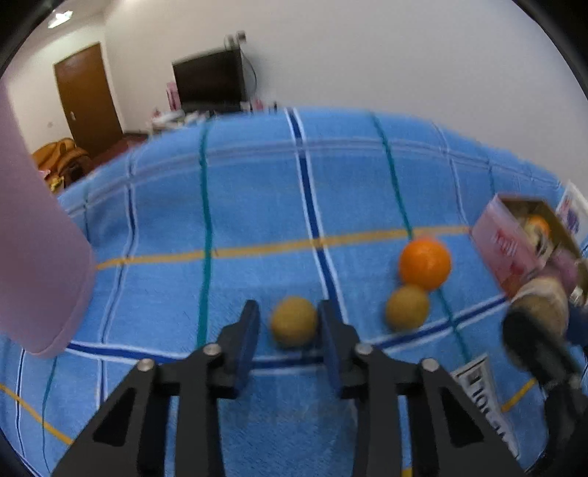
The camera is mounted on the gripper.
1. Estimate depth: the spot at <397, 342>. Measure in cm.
11.4 cm
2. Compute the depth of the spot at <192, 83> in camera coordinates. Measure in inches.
51.7 in
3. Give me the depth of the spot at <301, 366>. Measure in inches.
4.3 in
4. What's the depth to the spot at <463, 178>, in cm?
17.8 cm
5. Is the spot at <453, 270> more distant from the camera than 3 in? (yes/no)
yes
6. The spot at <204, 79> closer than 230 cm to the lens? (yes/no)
yes
